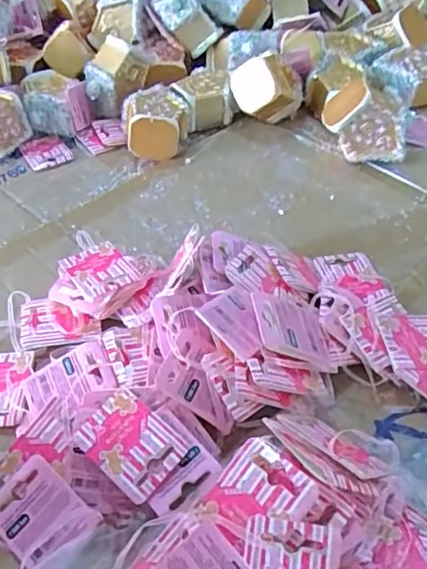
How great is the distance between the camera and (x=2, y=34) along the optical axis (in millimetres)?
707

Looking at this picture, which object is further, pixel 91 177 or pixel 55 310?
pixel 91 177

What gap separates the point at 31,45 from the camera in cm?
68.6

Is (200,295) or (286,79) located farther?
(286,79)

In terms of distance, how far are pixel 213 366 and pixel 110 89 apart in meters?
0.397

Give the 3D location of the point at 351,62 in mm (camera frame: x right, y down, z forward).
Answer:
(153, -247, 635)

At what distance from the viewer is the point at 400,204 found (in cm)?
53.9

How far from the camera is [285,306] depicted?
15.63 inches

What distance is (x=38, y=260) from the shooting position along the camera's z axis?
0.476 meters

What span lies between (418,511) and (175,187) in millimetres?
354

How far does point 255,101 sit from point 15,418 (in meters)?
0.403

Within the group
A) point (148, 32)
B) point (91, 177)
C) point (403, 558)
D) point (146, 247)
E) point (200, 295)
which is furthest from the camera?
point (148, 32)

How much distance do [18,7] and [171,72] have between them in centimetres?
25.1

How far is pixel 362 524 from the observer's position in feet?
0.996

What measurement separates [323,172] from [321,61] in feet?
0.499

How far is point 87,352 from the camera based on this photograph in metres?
0.390

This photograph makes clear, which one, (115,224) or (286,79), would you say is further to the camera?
(286,79)

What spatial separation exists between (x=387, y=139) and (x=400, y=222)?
9.7 centimetres

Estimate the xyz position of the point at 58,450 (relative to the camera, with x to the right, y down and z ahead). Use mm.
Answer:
(-97, 103, 345)

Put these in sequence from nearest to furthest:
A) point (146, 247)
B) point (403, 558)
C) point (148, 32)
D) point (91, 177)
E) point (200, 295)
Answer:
point (403, 558)
point (200, 295)
point (146, 247)
point (91, 177)
point (148, 32)

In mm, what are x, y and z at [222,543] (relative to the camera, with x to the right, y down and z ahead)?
(4, 127, 280)

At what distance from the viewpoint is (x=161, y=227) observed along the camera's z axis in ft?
1.698

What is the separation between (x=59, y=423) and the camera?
351mm
